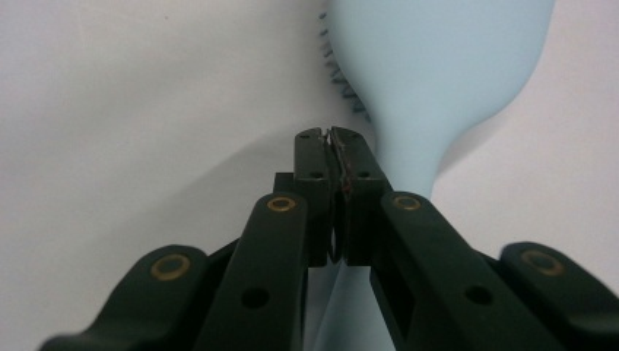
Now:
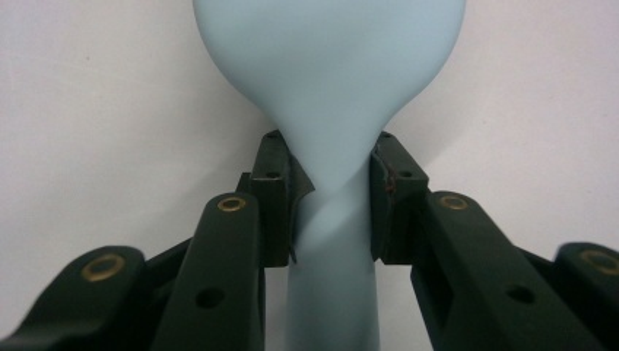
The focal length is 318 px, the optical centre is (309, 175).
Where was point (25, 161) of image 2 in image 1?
[98, 126]
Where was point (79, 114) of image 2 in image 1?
[156, 79]
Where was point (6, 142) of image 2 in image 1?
[76, 104]
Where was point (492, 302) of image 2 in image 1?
on the gripper
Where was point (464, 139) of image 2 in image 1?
[531, 132]
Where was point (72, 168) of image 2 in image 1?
[150, 137]
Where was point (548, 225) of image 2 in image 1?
[595, 216]
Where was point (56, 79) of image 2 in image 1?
[129, 37]
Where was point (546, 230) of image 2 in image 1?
[594, 219]
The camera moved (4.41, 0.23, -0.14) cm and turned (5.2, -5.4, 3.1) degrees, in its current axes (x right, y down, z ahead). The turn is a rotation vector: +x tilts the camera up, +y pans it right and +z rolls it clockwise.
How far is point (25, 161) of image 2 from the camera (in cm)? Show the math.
Match in image 1: (98, 126)
Lens distortion: small
With the camera's turn undone = (98, 126) rotated by (-5.2, 5.4, -3.1) degrees = (139, 167)
Disparity in x = 139 - 25 = 114 px
Pixels from centre = 139 - 309 = -170 px
Depth = (focal length * move right - pixels from centre * move ahead) / disparity = (318 * 4.41 - (-170) * (-0.14)) / 114 = (1402.38 - 23.8) / 114 = 1378.58 / 114 = 12.1 cm
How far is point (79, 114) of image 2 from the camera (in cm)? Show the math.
Match in image 1: (156, 79)
Lens distortion: small
With the camera's turn undone = (156, 79) rotated by (-5.2, 5.4, -3.1) degrees = (190, 120)
Disparity in x = 190 - 79 = 111 px
Pixels from centre = 190 - 309 = -119 px
Depth = (focal length * move right - pixels from centre * move ahead) / disparity = (318 * 4.41 - (-119) * (-0.14)) / 111 = (1402.38 - 16.66) / 111 = 1385.72 / 111 = 12.5 cm
